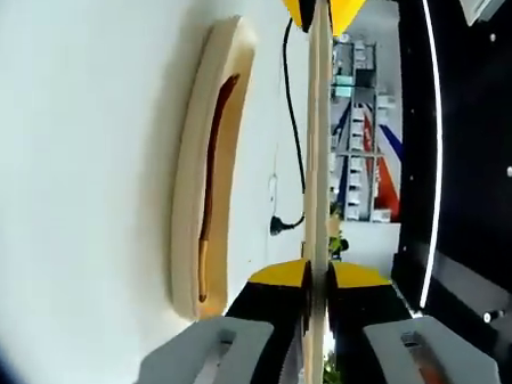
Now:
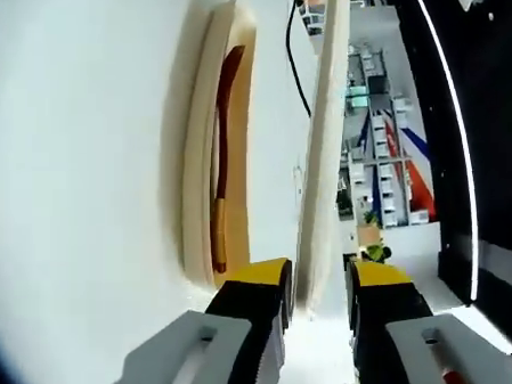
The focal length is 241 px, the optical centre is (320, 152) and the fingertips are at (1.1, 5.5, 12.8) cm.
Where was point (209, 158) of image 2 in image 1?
[199, 191]
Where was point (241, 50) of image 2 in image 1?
[237, 80]
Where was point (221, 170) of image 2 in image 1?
[207, 203]
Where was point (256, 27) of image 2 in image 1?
[255, 46]
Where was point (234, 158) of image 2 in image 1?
[219, 195]
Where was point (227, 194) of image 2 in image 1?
[210, 230]
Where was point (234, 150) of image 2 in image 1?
[219, 187]
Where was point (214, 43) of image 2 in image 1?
[212, 60]
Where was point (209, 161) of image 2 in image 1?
[199, 193]
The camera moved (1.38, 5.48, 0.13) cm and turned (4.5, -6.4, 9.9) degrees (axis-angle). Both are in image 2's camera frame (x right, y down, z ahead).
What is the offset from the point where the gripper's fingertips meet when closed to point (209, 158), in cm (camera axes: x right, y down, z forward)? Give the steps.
In image 1: (199, 191)
Lens distortion: too large to triangulate
Depth by eye ≈ 13.3 cm
Right of the camera ≈ -6.6 cm
Down from the camera ≈ 0.4 cm
Offset = (right, down, depth) - fingertips = (-6.6, 0.4, 13.3) - (1.1, 5.5, 12.8) = (-7.7, -5.1, 0.5) cm
Is that point where the fingertips would close? no
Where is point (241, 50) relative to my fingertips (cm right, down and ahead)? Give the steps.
In image 1: (237, 80)
Lens distortion: too large to triangulate
Depth by eye ≈ 18.9 cm
Right of the camera ≈ -6.9 cm
Down from the camera ≈ -8.8 cm
Offset = (right, down, depth) - fingertips = (-6.9, -8.8, 18.9) - (1.1, 5.5, 12.8) = (-8.0, -14.3, 6.1) cm
Is that point where the fingertips would close? no
